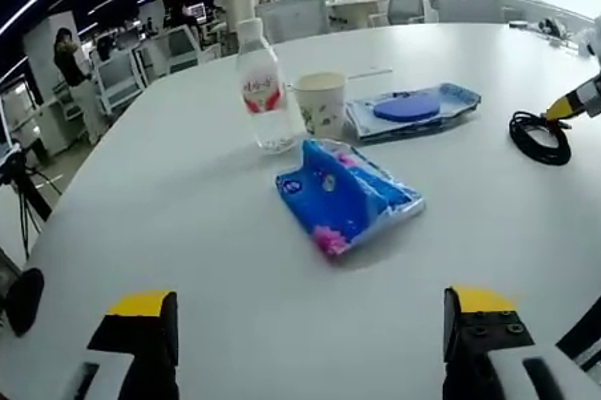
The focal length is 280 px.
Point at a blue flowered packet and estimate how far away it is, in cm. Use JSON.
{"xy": [342, 198], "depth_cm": 26.5}
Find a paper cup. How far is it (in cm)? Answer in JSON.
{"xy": [321, 92], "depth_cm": 32.7}
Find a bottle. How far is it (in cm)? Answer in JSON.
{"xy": [265, 93], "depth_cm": 32.3}
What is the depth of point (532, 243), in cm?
19.0
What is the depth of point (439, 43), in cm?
77.0
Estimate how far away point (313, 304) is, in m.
0.20
